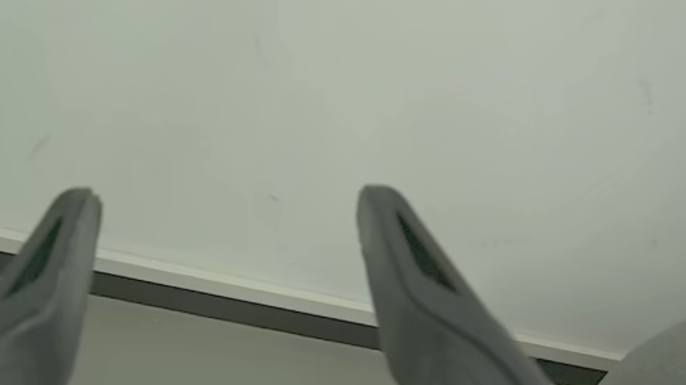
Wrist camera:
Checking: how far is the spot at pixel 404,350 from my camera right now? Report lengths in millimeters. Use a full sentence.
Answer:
Along the camera's viewing axis, the spot at pixel 404,350 is 90 millimeters out.
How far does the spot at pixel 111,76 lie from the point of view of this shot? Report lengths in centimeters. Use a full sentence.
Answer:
Along the camera's viewing axis, the spot at pixel 111,76 is 63.6 centimeters out.
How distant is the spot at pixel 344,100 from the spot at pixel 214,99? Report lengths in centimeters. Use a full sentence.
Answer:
From the spot at pixel 214,99 to the spot at pixel 344,100 it is 14.0 centimeters.
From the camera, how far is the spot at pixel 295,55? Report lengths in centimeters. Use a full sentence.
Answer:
The spot at pixel 295,55 has a depth from the camera of 66.4 centimeters.
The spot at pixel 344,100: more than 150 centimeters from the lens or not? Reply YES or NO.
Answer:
NO
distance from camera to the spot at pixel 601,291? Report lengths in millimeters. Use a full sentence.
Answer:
The spot at pixel 601,291 sits 923 millimeters from the camera.
